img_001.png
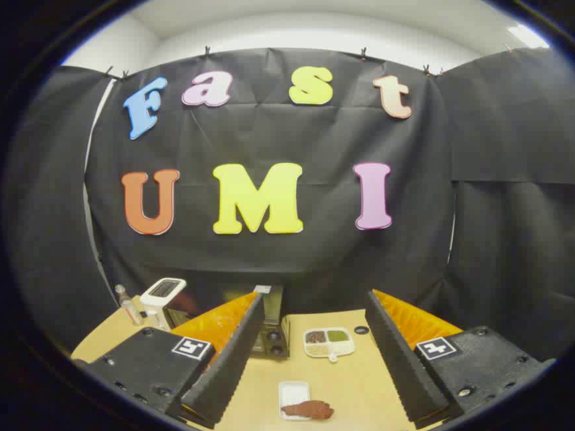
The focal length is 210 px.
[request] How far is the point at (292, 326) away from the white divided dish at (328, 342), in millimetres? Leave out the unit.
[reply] 168
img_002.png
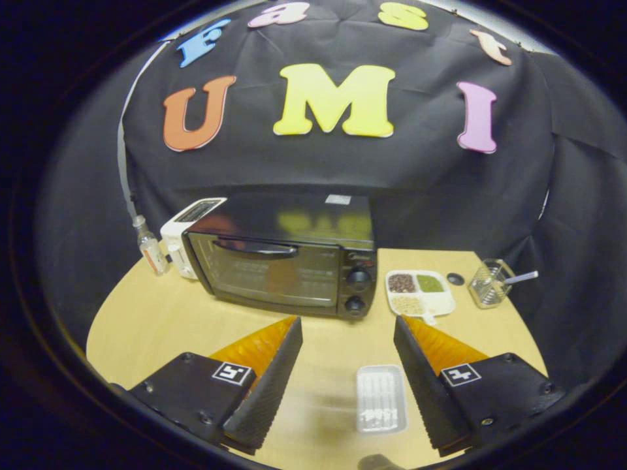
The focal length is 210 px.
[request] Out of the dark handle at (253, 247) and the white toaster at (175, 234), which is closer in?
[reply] dark handle
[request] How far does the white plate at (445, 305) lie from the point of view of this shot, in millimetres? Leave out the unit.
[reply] 368
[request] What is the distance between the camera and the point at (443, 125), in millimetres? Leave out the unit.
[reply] 460
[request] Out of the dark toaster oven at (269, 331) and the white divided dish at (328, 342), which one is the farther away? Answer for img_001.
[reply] white divided dish
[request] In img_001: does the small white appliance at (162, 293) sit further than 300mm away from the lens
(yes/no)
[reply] yes
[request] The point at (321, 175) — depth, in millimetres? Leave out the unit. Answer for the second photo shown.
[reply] 613
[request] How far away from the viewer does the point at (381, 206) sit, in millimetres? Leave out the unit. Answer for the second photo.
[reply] 629
